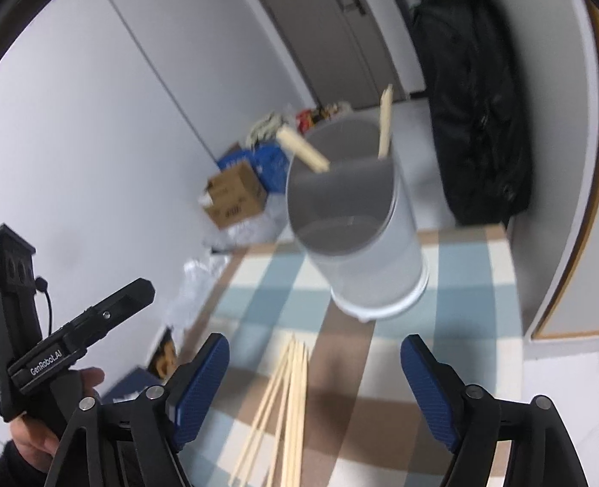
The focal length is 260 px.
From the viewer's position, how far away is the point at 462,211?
0.423 metres

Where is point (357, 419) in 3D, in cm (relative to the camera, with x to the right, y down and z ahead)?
(5.0, 15.5, 19.2)

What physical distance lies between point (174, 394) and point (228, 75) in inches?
73.57

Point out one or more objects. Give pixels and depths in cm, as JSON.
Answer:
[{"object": "loose chopsticks", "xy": [286, 401], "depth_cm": 23.5}]

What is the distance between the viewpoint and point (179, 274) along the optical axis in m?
1.119

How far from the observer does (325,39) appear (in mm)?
1792

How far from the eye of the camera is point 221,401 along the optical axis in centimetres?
26.6

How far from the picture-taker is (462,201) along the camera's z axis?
0.405 m

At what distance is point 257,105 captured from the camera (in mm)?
1696

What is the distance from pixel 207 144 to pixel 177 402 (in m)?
1.460

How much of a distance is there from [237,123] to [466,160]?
58.60 inches

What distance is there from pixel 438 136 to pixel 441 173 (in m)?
0.084

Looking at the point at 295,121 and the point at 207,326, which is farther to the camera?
the point at 295,121

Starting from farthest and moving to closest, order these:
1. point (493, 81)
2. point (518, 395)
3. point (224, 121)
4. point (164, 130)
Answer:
point (224, 121)
point (164, 130)
point (493, 81)
point (518, 395)

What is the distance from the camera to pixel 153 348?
0.944m

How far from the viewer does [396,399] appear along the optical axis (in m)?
0.189

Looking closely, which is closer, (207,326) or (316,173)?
(316,173)

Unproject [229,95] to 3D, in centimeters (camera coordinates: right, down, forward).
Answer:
(-45.9, -95.2, 145.9)
